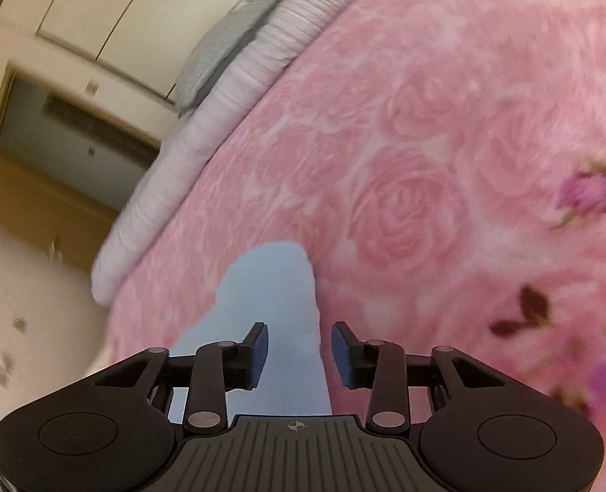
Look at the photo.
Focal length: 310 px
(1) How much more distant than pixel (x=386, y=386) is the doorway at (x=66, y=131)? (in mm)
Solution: About 2424 mm further away.
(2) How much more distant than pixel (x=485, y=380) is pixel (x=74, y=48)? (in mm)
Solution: About 1298 mm further away.
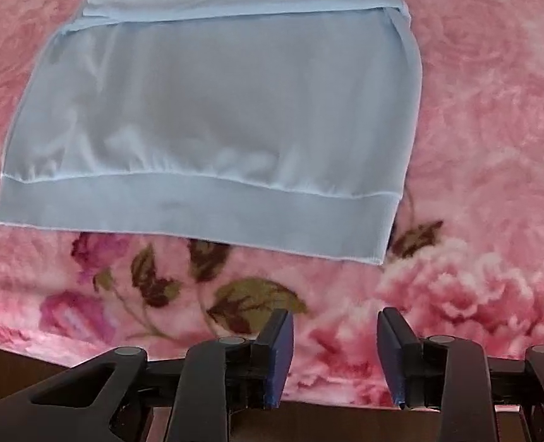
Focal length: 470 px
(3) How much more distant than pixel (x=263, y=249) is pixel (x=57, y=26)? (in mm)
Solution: About 178 mm further away.
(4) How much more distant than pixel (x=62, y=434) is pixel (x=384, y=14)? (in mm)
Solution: About 369 mm further away.
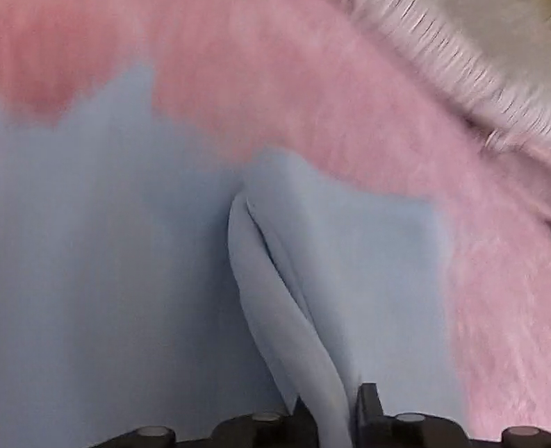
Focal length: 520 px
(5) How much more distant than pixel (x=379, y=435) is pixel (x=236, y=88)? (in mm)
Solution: About 293 mm further away.
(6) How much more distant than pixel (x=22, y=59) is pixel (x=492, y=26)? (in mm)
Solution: About 761 mm further away.
